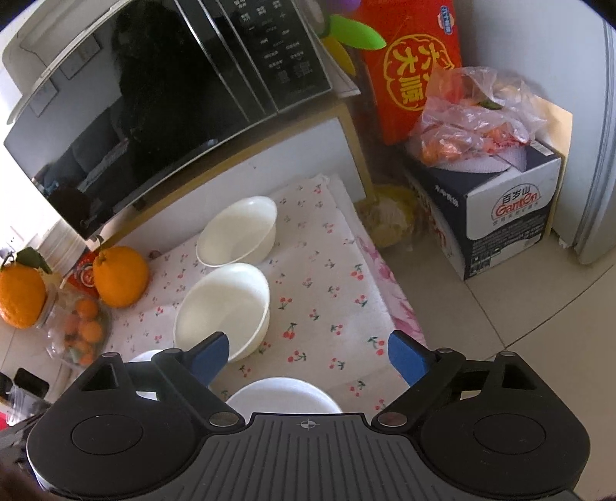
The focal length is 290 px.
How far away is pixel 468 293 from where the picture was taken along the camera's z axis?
0.533 m

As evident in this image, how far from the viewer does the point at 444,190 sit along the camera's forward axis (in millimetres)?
437

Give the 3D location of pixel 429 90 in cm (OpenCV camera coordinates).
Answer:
(21.5, -31.4, 41.1)

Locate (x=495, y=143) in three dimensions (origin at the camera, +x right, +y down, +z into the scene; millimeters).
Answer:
(308, -203, 369)

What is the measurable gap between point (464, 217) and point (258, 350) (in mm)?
378

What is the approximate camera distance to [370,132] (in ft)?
1.851

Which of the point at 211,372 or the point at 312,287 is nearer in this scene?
the point at 211,372

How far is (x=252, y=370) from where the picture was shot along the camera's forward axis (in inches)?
10.32

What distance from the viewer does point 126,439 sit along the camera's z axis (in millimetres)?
40

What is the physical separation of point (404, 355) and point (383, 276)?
6.83 inches

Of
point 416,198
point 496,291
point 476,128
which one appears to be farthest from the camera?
point 416,198

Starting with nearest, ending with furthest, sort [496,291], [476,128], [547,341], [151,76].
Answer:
[151,76], [476,128], [547,341], [496,291]

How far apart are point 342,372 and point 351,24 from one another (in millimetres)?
408

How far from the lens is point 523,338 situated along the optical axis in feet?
1.398

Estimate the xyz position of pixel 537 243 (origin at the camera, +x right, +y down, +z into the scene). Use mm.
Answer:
(537, -53, 516)

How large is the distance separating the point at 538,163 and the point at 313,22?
43.6cm

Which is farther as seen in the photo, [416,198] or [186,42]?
[416,198]

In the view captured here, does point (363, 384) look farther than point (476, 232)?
No

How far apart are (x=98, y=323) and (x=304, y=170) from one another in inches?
16.45

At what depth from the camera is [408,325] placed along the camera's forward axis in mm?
241

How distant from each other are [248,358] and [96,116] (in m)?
0.356

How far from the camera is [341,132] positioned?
0.403 meters

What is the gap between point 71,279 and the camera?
37.0 centimetres
